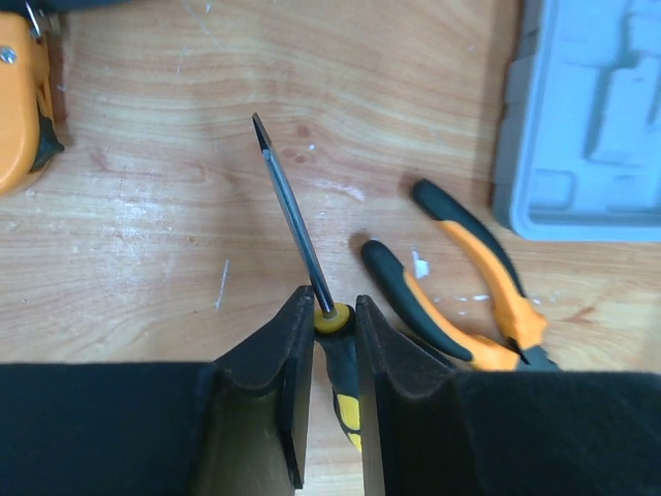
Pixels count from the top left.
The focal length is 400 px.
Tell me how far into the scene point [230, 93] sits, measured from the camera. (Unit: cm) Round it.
16 centimeters.
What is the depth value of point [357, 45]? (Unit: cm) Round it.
17 centimeters.
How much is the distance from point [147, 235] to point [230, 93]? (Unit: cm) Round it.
6 centimeters.
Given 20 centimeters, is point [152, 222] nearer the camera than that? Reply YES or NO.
YES.
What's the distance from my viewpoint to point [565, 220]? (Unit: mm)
195 millimeters.
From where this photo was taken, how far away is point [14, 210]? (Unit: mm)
144 millimeters.
